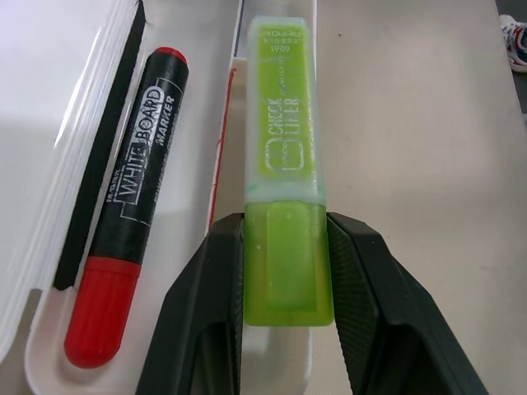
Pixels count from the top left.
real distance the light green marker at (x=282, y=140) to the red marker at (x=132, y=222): 6.4cm
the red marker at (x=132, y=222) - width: 1.8cm
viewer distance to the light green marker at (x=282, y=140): 9.8cm
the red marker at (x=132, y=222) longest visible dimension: 13.0cm
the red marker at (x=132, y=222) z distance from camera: 12.0cm
